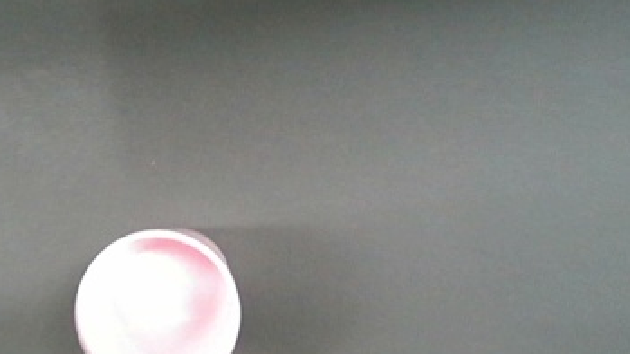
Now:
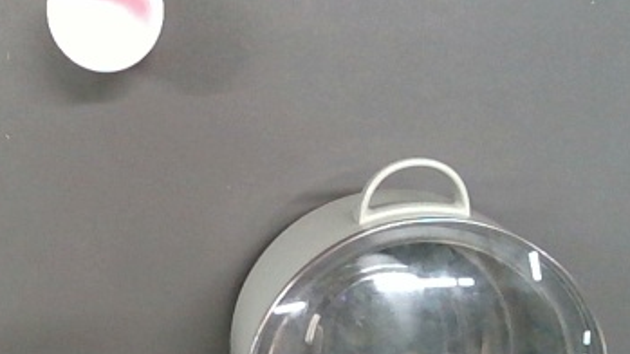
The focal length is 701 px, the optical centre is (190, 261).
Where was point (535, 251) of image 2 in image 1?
out of view
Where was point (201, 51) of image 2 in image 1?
[291, 305]
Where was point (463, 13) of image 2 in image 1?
out of view
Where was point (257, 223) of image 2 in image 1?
out of view
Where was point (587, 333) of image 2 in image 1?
out of view
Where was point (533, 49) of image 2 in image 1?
out of view
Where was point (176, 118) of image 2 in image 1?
out of view
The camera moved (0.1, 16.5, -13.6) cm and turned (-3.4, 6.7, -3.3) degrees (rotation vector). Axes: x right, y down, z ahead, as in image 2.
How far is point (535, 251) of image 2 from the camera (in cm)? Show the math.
Same point in image 1: out of view, so can't triangulate
Estimated depth ≈ 44.1 cm
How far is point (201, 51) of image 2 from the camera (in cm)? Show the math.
Same point in image 1: (291, 305)
Lens distortion: small
Without the rotation = (291, 305) rotated by (3.4, -6.7, 3.3) degrees = (207, 266)
Shift in y = 266 − 51 = 215 px
Pixels from centre = 266 − 261 = 5 px
Depth = (focal length × move down − pixels from centre × move ahead) / shift = (701 × 16.5 − 5 × (-13.6)) / 215 = (11566.5 − (-68)) / 215 = 11634.5 / 215 = 54.1 cm
